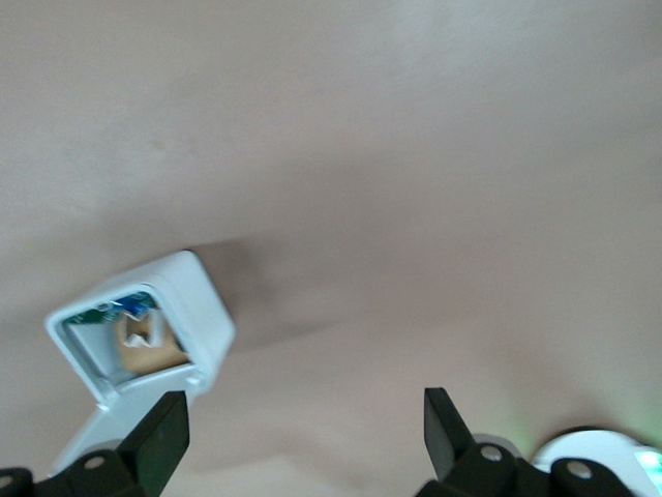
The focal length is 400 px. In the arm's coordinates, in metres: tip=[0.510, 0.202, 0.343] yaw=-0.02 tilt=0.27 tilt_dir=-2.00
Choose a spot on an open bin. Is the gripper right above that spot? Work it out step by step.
Open bin: pixel (202, 311)
Spot straight below the gripper: (352, 199)
Gap right in the image ≈ -0.177 m
Gap up in the image ≈ -0.124 m
Image right, in the arm's axes = (cos(yaw), sin(yaw)) = (cos(-0.02), sin(-0.02)) = (1.000, -0.020)
Image up, in the arm's axes = (-sin(yaw), cos(yaw)) = (0.020, 1.000)
Move = gap right · image right + gap up · image up = -0.177 · (1.000, -0.020) + (-0.124) · (0.020, 1.000) = (-0.179, -0.120) m
New position = tip + move = (0.510, 0.202) + (-0.179, -0.120) = (0.331, 0.082) m
Distance to move = √((-0.179)² + (-0.120)²) = 0.216 m
Lined up (within 0.02 m)? 0.216 ≥ 0.02, so no
